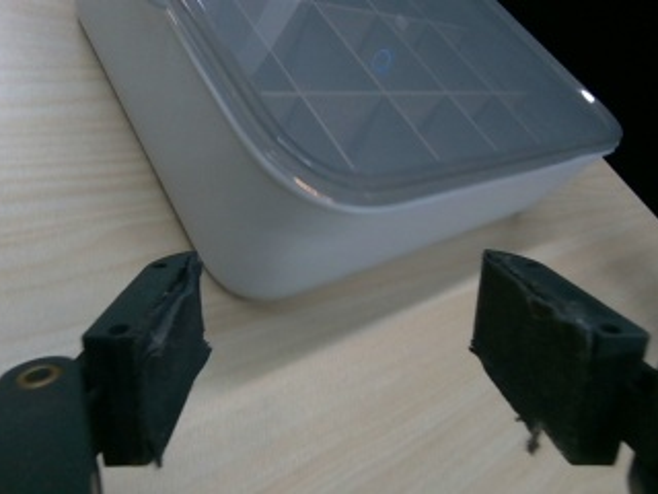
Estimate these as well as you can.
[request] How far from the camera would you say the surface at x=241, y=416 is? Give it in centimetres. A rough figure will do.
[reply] 17 cm.
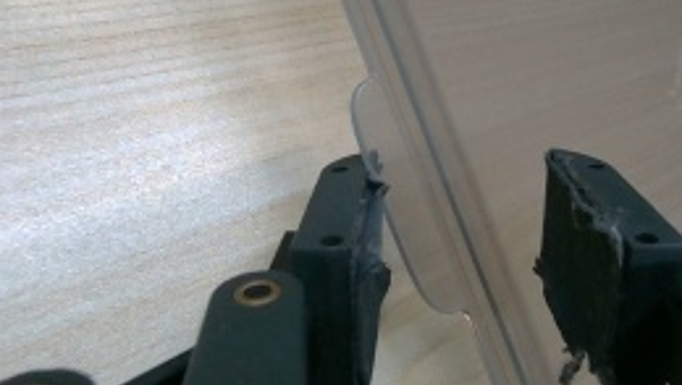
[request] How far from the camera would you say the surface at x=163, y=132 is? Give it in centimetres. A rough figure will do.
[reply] 11 cm.
